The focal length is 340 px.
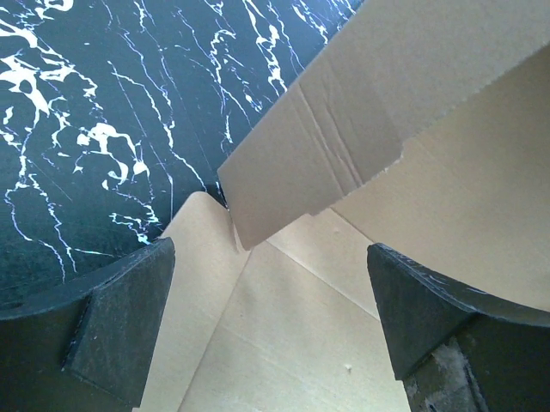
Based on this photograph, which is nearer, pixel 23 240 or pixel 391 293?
pixel 391 293

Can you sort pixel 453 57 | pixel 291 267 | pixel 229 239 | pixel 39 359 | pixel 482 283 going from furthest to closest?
pixel 482 283 → pixel 291 267 → pixel 229 239 → pixel 453 57 → pixel 39 359

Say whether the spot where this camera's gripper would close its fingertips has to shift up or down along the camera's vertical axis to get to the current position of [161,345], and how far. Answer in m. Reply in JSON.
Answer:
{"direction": "down", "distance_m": 0.049}

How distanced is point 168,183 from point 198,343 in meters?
0.10

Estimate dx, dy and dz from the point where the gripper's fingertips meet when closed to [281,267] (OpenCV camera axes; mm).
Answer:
(5, 21, 84)

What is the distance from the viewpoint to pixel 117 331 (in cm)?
9.6

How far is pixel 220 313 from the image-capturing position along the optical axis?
0.631 feet

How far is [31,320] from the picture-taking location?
62mm

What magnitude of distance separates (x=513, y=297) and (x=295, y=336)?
0.19m

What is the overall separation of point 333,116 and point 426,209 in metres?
0.15

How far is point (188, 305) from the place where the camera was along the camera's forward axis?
0.601 feet

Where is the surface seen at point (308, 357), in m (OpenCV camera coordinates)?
(0.021, 0.096, 0.215)

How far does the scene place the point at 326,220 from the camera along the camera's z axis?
0.917 ft

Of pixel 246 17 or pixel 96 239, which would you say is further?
pixel 246 17

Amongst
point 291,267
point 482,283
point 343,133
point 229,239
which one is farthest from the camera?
point 482,283

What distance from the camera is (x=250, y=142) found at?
18.7 centimetres

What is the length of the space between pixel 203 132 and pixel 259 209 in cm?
9.3

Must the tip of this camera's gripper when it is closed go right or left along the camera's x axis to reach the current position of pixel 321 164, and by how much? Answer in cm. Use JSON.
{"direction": "right", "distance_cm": 2.3}

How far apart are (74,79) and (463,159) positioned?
254mm

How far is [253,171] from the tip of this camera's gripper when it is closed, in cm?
5.8

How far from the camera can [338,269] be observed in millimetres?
263

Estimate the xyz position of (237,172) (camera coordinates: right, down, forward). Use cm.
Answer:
(-2.3, -2.2, 19.9)

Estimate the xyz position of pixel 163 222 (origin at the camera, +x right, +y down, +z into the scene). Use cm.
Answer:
(-6.7, 0.8, 19.9)

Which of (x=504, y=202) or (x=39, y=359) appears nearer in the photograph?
(x=39, y=359)

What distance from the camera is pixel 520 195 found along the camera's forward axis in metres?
0.22

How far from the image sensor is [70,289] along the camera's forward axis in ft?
0.29

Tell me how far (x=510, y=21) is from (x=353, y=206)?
7.48 inches
